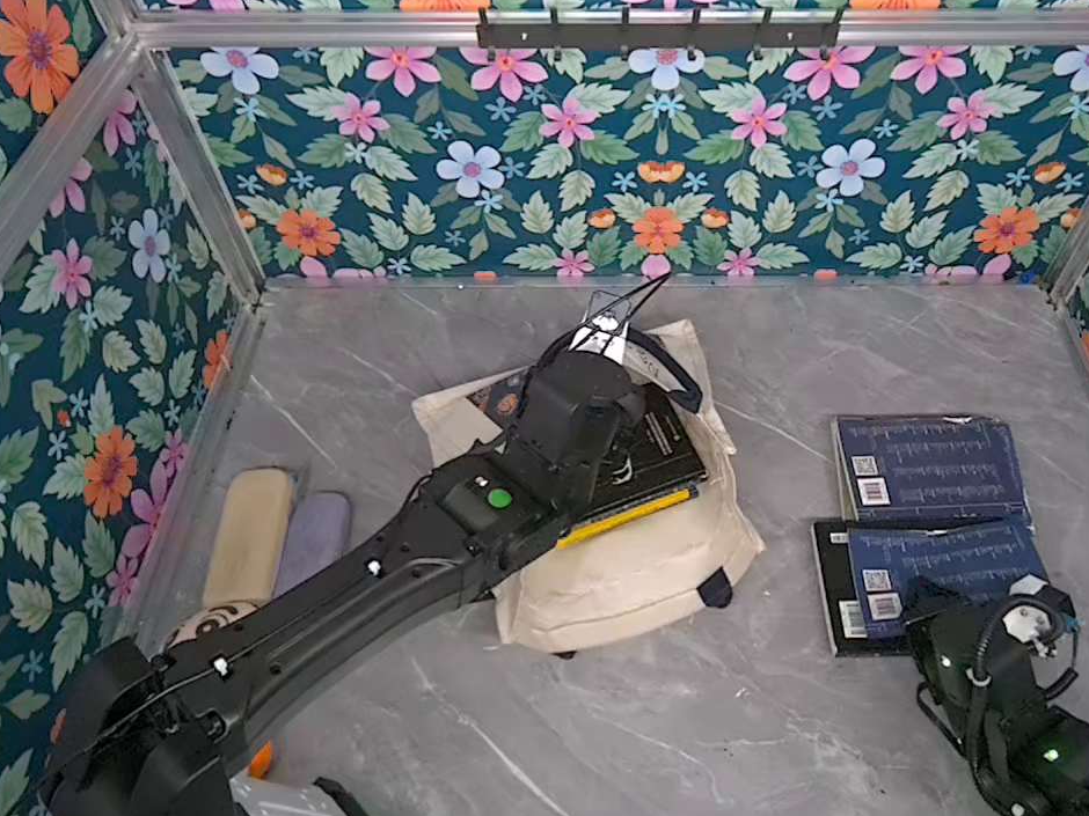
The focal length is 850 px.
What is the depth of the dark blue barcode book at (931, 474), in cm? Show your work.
Real size ≈ 21.9 cm
Edge pixels: (837, 474), (1025, 474)
Apparent size = 1025 - 837 = 188 px
Depth = focal length * real size / apparent size = 850 * 21.9 / 188 = 99.0 cm
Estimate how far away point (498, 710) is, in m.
0.856
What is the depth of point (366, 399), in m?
1.099
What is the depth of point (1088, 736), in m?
0.639
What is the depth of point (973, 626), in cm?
66.9
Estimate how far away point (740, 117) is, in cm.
106.1
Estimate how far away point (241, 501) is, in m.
0.962
